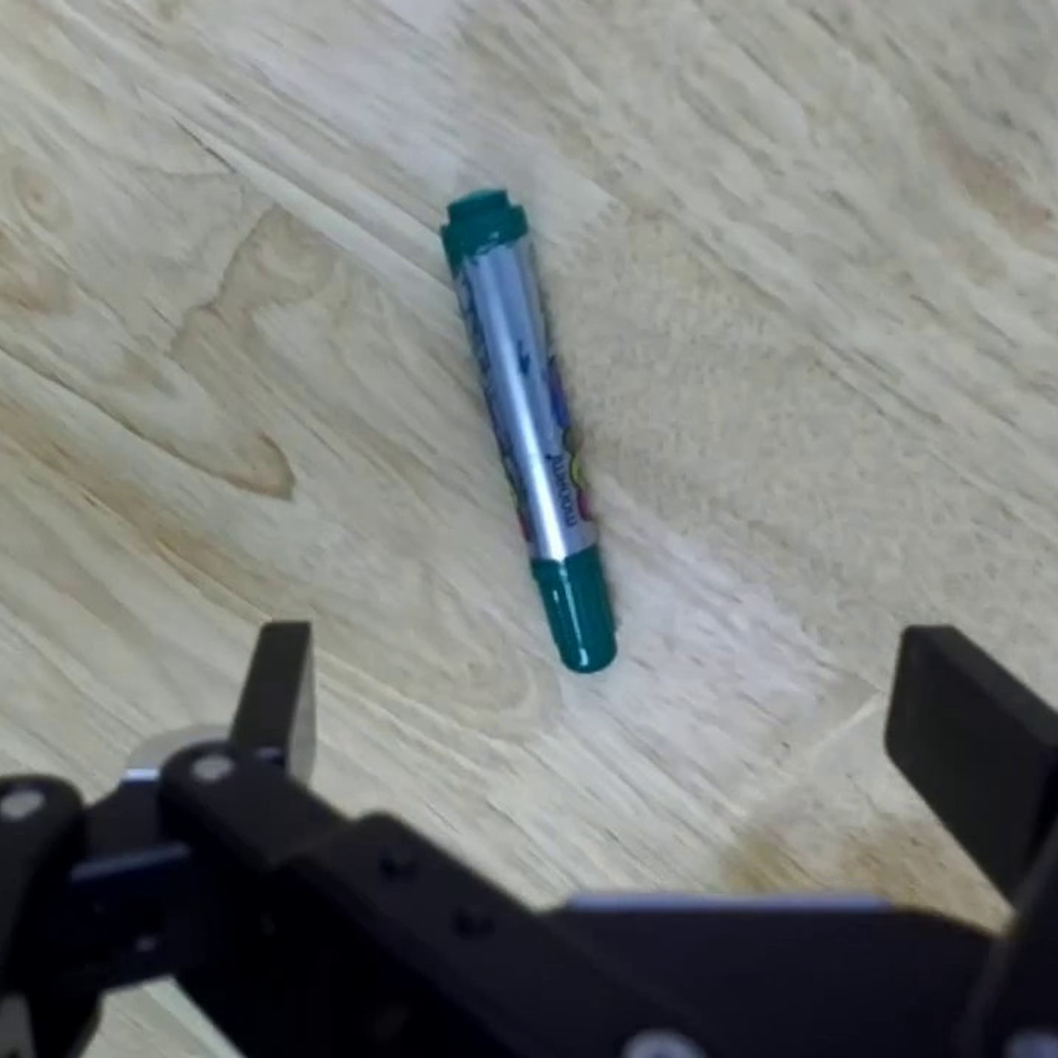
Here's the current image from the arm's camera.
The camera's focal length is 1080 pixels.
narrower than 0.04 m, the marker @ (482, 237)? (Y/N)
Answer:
Y
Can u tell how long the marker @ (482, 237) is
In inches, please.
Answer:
Roughly 4.6 in
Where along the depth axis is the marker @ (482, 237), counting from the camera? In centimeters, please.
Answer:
Roughly 23.5 cm
